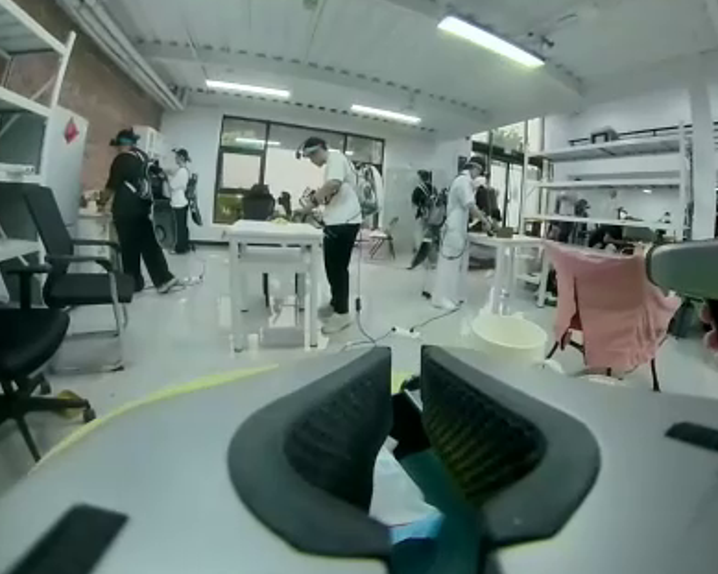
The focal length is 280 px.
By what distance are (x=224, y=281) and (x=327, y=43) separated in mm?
3300

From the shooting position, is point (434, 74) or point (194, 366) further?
point (434, 74)

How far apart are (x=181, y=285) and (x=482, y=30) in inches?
161.38

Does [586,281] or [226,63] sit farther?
[226,63]

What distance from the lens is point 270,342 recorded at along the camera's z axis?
2.200 m

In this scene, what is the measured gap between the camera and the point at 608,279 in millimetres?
1028

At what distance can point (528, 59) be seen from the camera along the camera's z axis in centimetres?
183.6

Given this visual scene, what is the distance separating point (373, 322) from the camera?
2609mm

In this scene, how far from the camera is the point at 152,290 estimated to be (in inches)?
113.59

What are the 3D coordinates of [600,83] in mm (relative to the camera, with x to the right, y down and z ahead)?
(3299, -2626, 2252)

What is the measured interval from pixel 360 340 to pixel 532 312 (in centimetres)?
192.5

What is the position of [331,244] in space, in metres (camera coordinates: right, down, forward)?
(-0.243, -0.358, 2.412)

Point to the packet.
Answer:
[397,491]

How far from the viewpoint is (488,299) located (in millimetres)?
3193

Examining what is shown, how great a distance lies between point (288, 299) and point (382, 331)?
1.172 m

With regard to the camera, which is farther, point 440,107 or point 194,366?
point 440,107

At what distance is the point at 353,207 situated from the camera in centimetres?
228.3

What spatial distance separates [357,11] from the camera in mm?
2013
